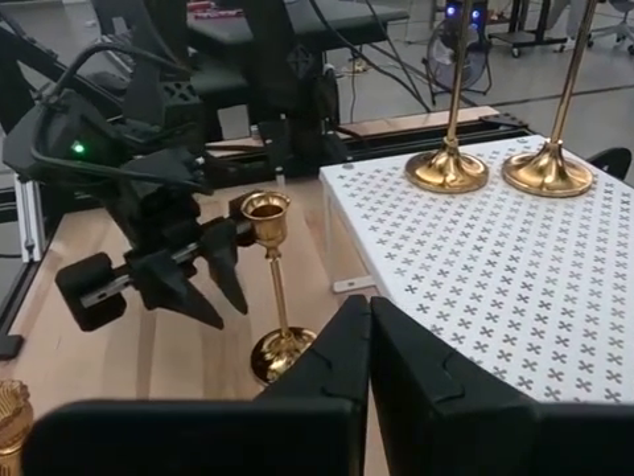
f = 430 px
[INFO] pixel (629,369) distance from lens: 18.8 centimetres.
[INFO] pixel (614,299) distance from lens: 22.4 centimetres.
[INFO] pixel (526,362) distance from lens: 19.5 centimetres.
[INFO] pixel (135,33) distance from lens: 38.2 centimetres.
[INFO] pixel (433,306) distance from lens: 22.8 centimetres.
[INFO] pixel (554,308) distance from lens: 22.1 centimetres.
